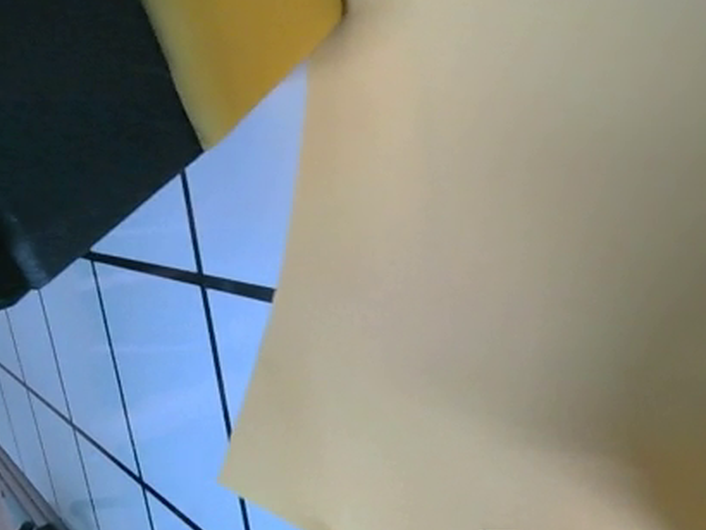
* **range to the paper at (x=562, y=243):** 3.8 inches
* **depth at the surface at (x=643, y=394):** 3.6 inches
* **the surface at (x=359, y=209) z distance from camera:** 5.3 inches
* **estimated 3D distance, the paper at (x=562, y=243) to the surface at (x=238, y=267):** 4.1 inches
* **distance camera to the surface at (x=390, y=310):** 5.2 inches
* **closer to viewer the surface at (x=200, y=477) vs the surface at (x=162, y=486):** the surface at (x=200, y=477)
* **camera depth of the surface at (x=238, y=267):** 7.1 inches
